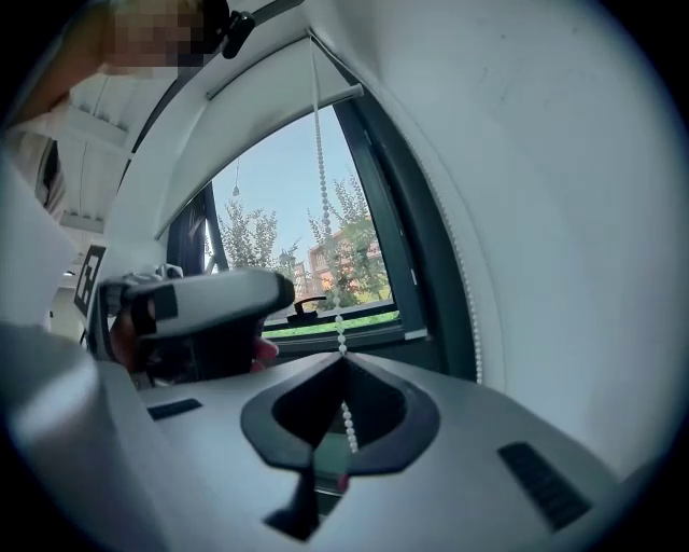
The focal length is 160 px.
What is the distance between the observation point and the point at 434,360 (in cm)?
20.9

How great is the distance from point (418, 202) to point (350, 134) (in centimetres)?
22.0

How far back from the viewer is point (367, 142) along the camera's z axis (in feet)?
0.85

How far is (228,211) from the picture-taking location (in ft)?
1.90

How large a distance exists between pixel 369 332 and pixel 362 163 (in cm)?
28.4

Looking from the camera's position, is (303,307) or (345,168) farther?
(303,307)

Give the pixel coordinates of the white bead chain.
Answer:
(322, 182)

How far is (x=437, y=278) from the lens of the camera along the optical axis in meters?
0.17

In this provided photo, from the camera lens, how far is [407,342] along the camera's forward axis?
0.735ft

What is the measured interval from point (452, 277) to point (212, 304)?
0.22 meters

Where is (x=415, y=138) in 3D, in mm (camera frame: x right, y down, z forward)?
(92, -175, 167)

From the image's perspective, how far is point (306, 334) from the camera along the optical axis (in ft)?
0.93

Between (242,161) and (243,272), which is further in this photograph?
(242,161)

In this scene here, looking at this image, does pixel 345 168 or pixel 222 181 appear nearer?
pixel 345 168

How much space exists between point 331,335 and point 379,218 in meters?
0.20

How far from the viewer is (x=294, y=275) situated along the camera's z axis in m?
0.53

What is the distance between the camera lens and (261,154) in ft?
1.69

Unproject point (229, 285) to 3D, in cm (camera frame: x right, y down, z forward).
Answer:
(-6.7, 0.8, 8.3)
